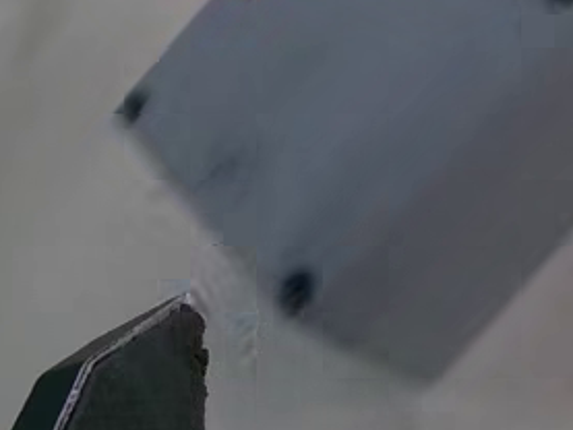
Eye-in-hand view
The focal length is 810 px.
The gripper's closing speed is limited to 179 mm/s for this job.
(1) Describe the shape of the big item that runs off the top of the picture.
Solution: It looks rectangular with straight edges.
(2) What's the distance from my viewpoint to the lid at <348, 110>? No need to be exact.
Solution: Maybe 6 inches.
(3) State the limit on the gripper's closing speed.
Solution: The gripper's closing speed is limited to 179 mm/s.
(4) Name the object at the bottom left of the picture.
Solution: It is a dark gripper finger with a ragged edge.
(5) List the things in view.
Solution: Grey flat-looking object, dark gripper finger, pale surface
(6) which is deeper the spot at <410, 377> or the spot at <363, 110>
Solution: I think the spot at <410, 377>.
